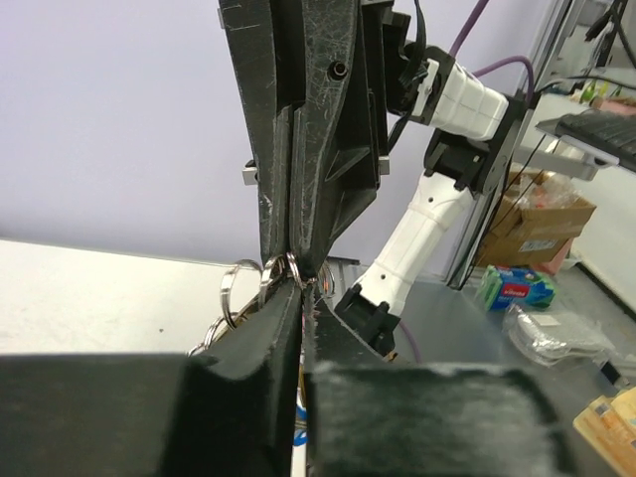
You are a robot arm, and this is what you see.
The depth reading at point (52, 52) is 64.3 centimeters.
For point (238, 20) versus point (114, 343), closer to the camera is point (238, 20).
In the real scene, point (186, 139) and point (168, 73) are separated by 11.7 centimeters, point to point.
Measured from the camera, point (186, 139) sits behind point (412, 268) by 20.5 centimeters.
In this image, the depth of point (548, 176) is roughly 97.9 centimeters.
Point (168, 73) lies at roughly 66.2 centimeters from the camera.
